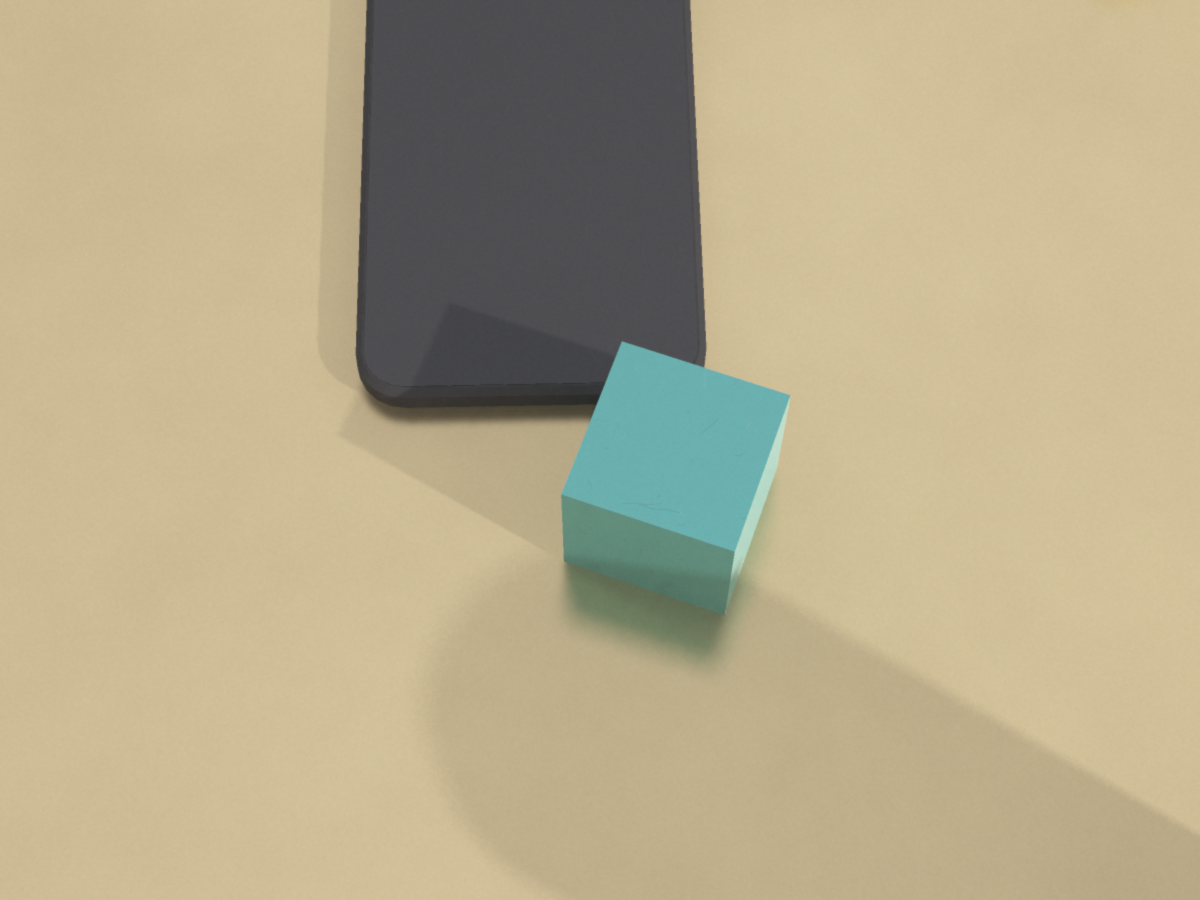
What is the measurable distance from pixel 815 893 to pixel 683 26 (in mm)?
204

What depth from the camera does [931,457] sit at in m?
0.46

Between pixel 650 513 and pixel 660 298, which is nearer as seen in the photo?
pixel 650 513

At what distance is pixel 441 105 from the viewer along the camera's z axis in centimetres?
48.4

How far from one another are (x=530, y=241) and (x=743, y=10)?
0.280ft

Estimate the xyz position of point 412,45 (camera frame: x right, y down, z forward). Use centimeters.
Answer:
(-4.4, -9.5, 49.1)

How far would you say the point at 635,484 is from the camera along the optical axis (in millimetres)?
414

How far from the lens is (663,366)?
0.42 m

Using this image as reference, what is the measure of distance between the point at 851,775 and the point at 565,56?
18.0 centimetres

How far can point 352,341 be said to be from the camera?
1.536ft

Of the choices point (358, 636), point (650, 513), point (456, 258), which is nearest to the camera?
point (650, 513)

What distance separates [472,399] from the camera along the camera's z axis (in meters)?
0.46

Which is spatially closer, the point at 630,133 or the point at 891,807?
the point at 891,807

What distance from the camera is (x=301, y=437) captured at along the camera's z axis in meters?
0.46

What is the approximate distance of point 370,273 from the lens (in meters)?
0.47

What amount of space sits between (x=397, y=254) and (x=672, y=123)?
71 millimetres

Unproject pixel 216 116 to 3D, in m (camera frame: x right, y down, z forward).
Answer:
(-0.090, -0.078, 0.493)

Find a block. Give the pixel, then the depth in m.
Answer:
(672, 477), 0.415 m
